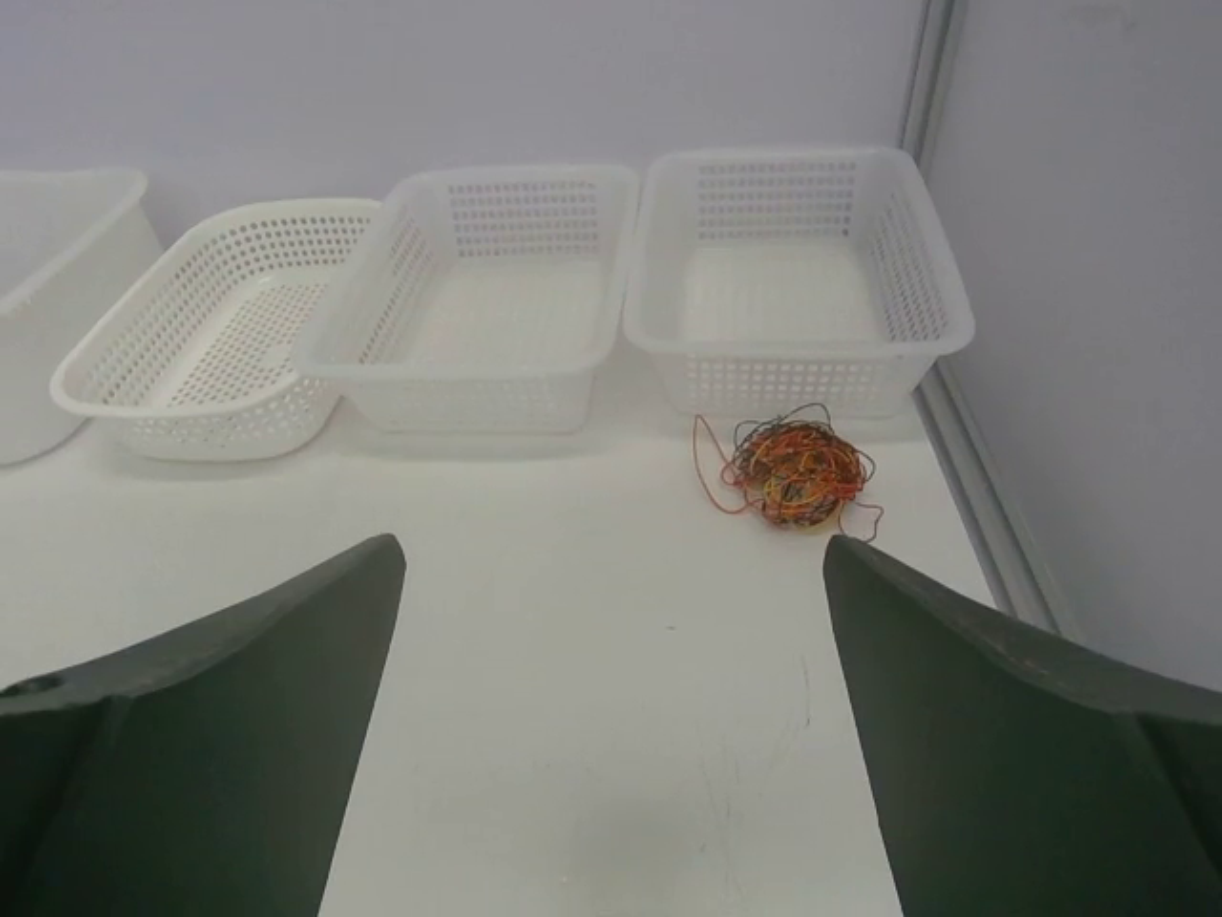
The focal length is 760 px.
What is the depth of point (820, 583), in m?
0.548
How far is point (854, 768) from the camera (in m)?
0.453
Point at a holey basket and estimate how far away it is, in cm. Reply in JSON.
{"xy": [795, 276], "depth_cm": 83.8}
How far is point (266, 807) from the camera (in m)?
0.094
